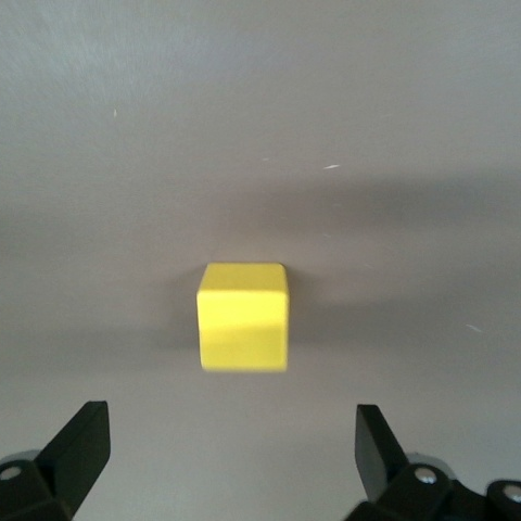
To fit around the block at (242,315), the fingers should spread 5 cm.
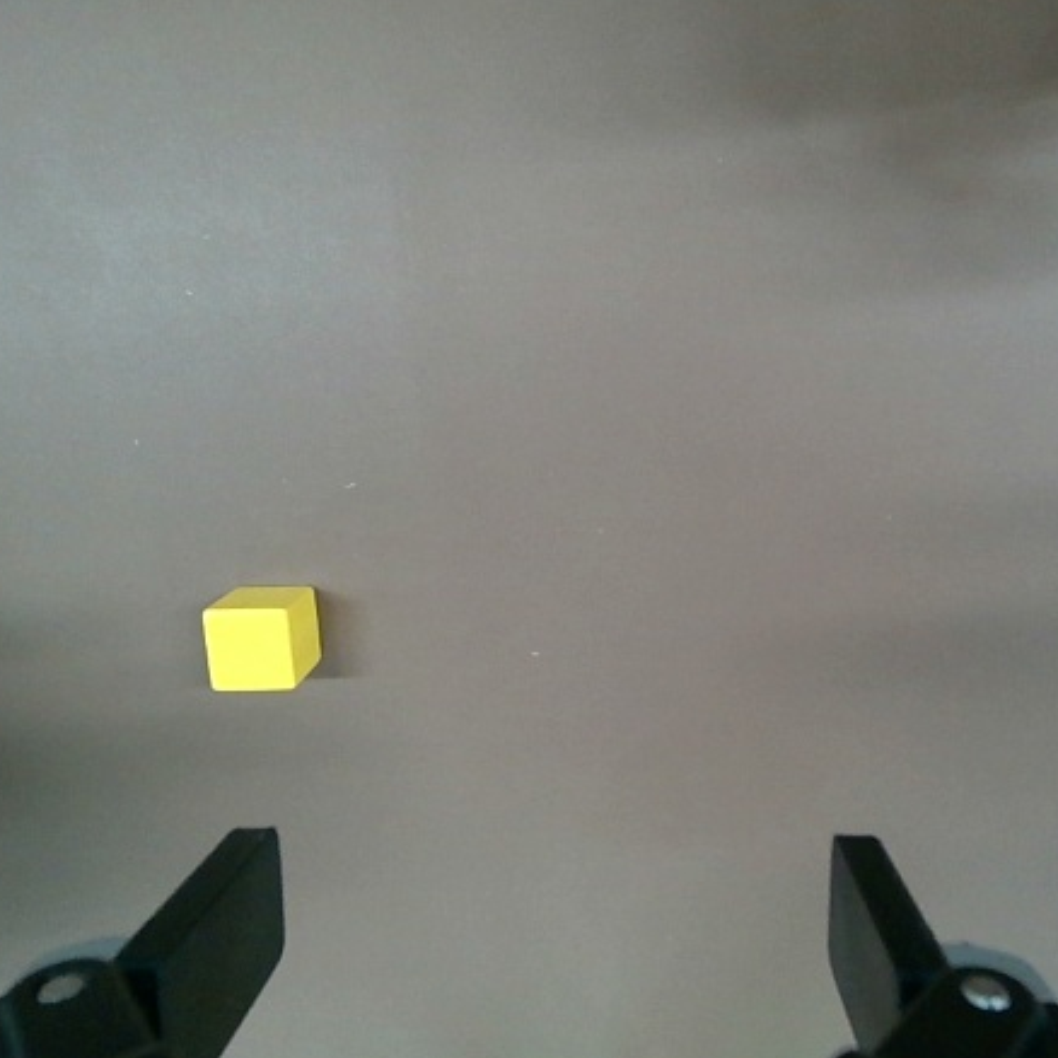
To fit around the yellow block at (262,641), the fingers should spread 7 cm.
